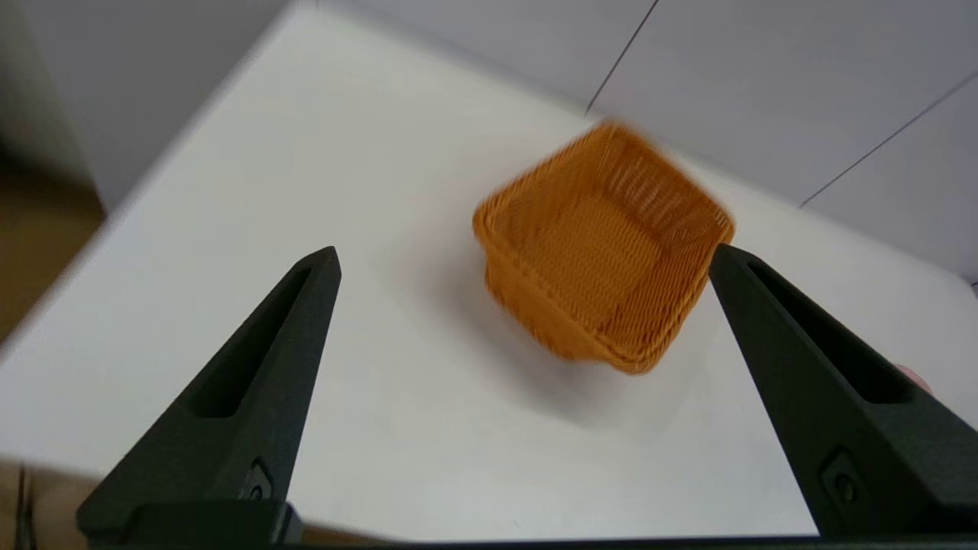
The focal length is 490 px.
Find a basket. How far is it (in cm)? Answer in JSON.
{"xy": [604, 244], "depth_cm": 55.8}
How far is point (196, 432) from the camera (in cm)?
6.9
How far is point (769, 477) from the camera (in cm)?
49.7
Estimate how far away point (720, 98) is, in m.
0.678
